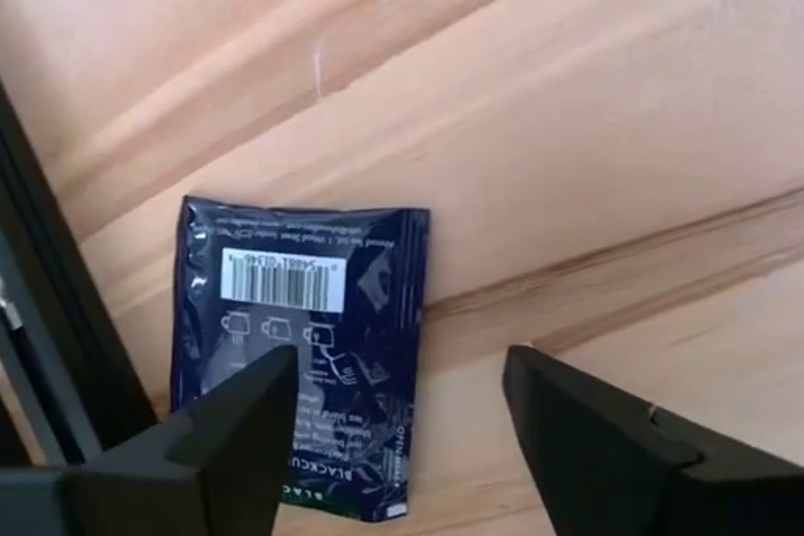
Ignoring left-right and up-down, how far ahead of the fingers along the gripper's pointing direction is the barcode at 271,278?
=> I'd say 0.012 m.
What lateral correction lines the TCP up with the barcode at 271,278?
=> About 0.030 m to the left, I think.
